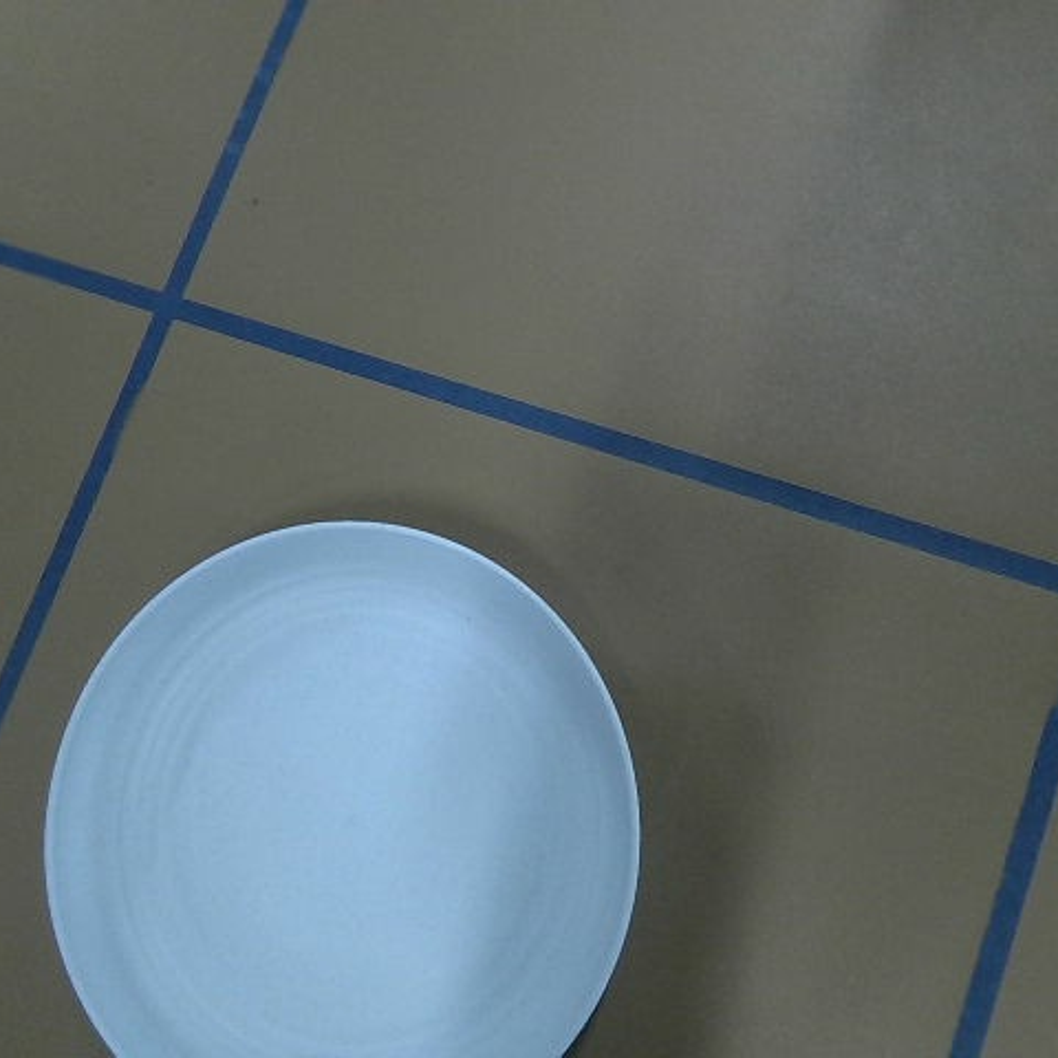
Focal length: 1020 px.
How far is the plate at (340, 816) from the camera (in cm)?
39.8
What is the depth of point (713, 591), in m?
0.399
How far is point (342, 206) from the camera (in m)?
0.451
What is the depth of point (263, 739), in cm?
40.6
